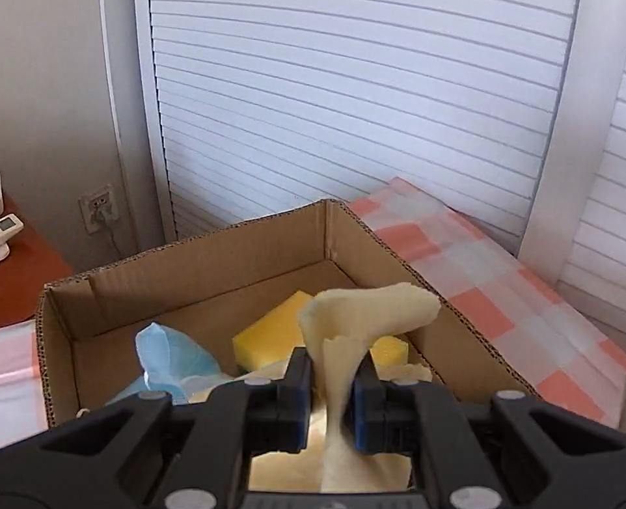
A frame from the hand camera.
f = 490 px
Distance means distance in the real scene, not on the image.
**Question:** Please determine how far apart the spot at column 327, row 272 and the spot at column 79, row 176 are. Round it.
**Answer:** about 67 cm

**Question:** Let me know the depth of the spot at column 79, row 176. Round it.
**Answer:** about 87 cm

**Question:** What's the z-distance of the spot at column 193, row 331 from the camera? Round it.
**Answer:** about 37 cm

**Question:** Please report the distance between the lens and the spot at column 529, row 10. Round it.
**Answer:** about 38 cm

**Question:** From the camera, how far is the spot at column 92, row 320? Round it.
**Answer:** about 35 cm

